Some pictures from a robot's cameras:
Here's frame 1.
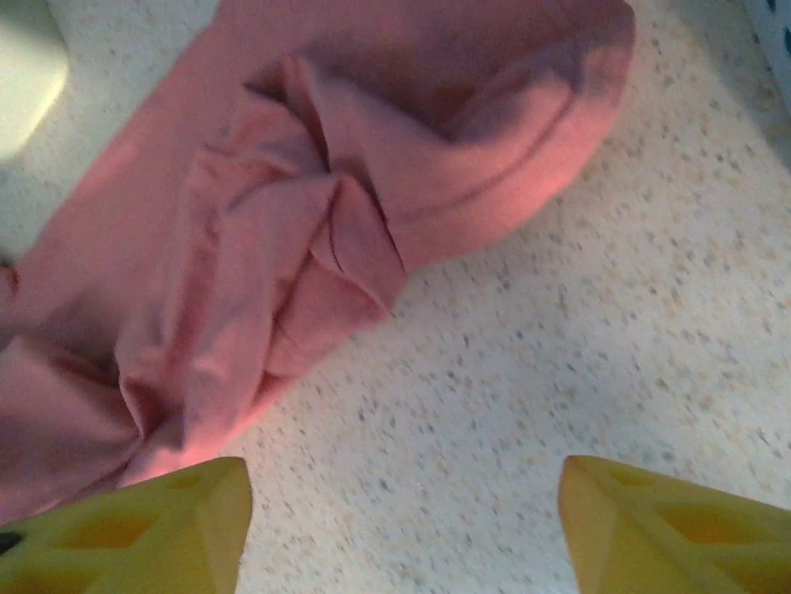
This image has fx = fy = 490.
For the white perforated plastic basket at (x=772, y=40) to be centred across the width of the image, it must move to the left.
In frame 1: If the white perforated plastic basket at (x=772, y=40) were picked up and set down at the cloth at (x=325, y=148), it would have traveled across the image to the left.
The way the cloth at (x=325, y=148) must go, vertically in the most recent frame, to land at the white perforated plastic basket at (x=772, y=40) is up.
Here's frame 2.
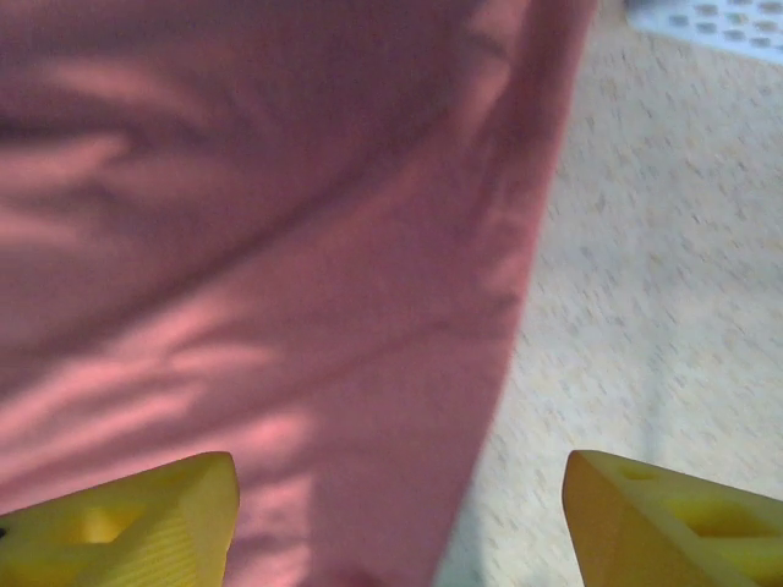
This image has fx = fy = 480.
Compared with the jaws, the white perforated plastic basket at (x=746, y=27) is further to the right in the image.
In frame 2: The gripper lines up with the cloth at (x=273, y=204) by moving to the left.
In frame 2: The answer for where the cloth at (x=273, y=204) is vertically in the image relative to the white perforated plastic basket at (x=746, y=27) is down.
